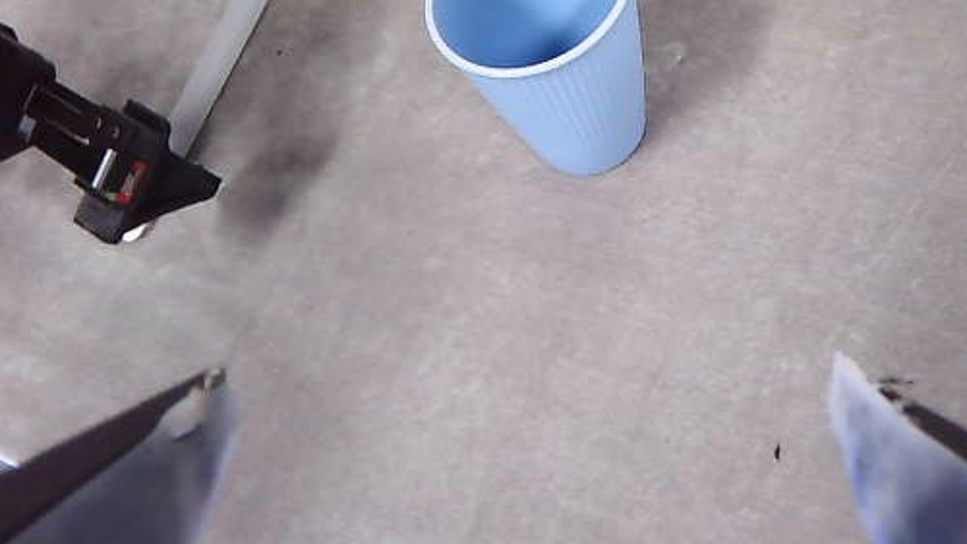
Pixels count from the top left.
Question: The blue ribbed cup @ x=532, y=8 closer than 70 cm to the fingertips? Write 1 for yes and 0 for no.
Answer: 1

